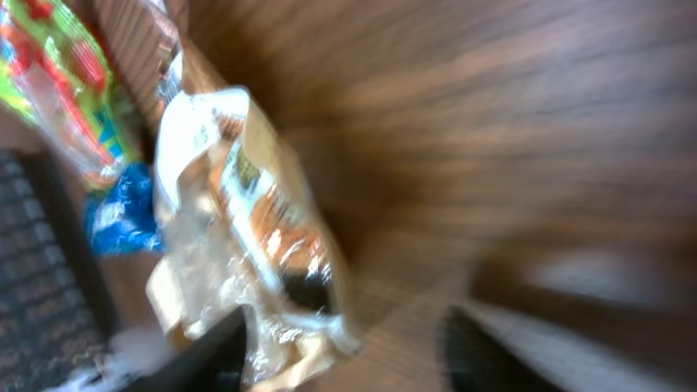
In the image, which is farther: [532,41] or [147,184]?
[147,184]

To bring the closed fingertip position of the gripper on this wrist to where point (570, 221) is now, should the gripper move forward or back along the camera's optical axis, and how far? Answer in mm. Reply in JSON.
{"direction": "back", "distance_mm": 17}

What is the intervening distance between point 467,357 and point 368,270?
5.6 cm

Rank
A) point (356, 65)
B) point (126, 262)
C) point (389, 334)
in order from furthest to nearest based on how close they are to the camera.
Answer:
point (126, 262), point (389, 334), point (356, 65)

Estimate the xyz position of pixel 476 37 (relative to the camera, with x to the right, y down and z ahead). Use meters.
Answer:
(0.029, -0.035, 0.078)

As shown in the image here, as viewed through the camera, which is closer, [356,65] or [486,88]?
[486,88]

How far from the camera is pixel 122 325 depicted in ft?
1.990

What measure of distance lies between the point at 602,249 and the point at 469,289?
3.6 cm

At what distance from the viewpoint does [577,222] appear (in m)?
0.077

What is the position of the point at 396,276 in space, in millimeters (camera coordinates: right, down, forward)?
(18, 28, 121)

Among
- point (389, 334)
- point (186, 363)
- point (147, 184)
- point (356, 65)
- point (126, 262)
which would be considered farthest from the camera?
point (126, 262)

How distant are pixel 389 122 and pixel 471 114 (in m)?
0.024

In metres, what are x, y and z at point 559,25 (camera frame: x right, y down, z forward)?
(0.041, -0.033, 0.068)

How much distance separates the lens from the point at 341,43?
0.340 ft

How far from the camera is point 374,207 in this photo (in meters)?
0.117

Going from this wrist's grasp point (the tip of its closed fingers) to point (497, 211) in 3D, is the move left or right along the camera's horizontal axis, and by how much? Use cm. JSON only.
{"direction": "right", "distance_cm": 3.8}

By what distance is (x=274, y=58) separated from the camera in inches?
4.92

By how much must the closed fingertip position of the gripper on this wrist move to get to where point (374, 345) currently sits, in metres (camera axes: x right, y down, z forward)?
(0.012, 0.026, 0.048)

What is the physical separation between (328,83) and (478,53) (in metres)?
0.049

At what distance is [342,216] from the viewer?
0.129 meters

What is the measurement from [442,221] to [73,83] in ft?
0.802

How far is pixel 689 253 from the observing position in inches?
2.60

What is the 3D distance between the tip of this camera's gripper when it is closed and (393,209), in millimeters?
38

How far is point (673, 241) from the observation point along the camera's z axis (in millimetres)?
67

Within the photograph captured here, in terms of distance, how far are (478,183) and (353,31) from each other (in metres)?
0.055

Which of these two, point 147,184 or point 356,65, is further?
point 147,184

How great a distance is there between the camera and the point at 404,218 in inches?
4.32
